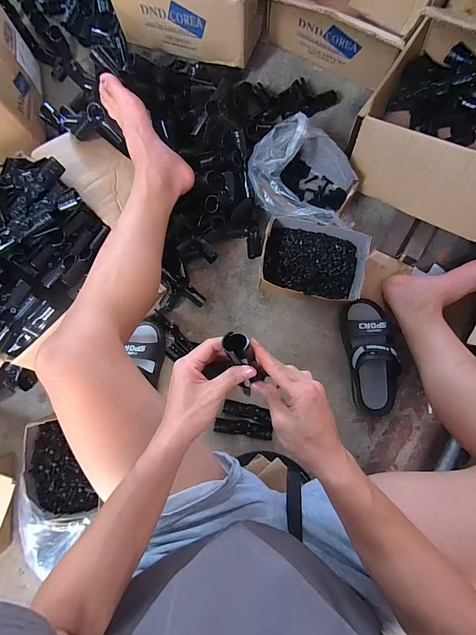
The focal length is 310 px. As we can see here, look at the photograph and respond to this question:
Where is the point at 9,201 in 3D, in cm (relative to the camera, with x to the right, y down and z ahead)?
(-43.3, -22.0, 58.0)

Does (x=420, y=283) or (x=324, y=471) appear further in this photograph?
(x=420, y=283)

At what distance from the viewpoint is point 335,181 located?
72.2 centimetres

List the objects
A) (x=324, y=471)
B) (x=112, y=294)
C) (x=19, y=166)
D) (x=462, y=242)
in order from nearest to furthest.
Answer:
1. (x=324, y=471)
2. (x=112, y=294)
3. (x=19, y=166)
4. (x=462, y=242)

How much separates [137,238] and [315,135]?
1.392 ft

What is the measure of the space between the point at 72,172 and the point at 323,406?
0.626 metres

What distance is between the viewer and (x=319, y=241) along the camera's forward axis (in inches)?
26.37

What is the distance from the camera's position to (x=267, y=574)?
299mm

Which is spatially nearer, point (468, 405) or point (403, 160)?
point (468, 405)

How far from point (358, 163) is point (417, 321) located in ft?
1.184

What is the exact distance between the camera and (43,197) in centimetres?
56.5

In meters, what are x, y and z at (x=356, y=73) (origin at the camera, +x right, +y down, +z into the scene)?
(0.281, -0.577, 0.722)

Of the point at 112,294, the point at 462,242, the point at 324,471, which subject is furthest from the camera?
the point at 462,242

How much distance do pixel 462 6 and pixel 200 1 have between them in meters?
0.568

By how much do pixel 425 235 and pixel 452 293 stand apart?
0.150 metres

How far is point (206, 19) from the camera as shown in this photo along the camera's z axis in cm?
65.0

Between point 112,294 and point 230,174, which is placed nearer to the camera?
point 112,294

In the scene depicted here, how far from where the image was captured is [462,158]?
1.832ft

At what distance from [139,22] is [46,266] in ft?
1.996

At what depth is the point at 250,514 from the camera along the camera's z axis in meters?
0.444

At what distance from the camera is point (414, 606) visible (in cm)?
30.9

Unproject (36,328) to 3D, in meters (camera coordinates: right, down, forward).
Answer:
(-0.383, 0.020, 0.581)

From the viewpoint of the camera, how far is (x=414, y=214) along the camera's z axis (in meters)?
0.666
